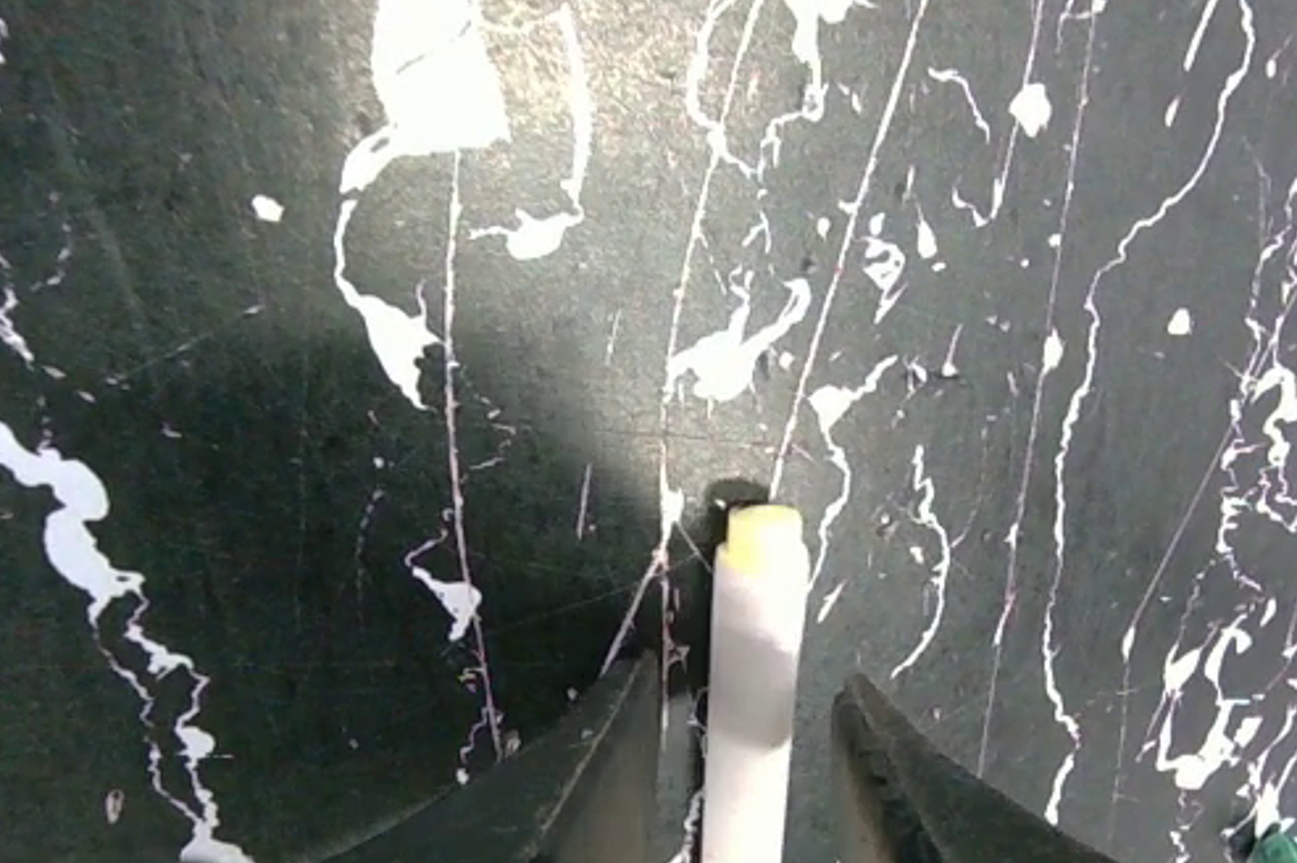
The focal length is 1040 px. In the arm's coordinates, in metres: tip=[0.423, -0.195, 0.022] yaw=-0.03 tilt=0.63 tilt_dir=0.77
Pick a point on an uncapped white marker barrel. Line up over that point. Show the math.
Uncapped white marker barrel: at (748, 814)
Where the gripper would land: (739, 685)
Error right in the image: about 0.001 m
Error up in the image: about -0.023 m
Image right, in the arm's axes = (cos(yaw), sin(yaw)) = (cos(-0.03), sin(-0.03)) = (1.000, -0.030)
Image up, in the arm's axes = (-sin(yaw), cos(yaw)) = (0.030, 1.000)
Move = error right * image right + error up * image up = 0.001 * (1.000, -0.030) + (-0.023) * (0.030, 1.000) = (0.000, -0.023) m
Target = tip + move = (0.423, -0.195) + (0.000, -0.023) = (0.423, -0.218) m
Distance to move = sqrt(0.000^2 + (-0.023)^2) = 0.023 m
Lined up already (within 0.02 m)? 0.023 >= 0.02, so no
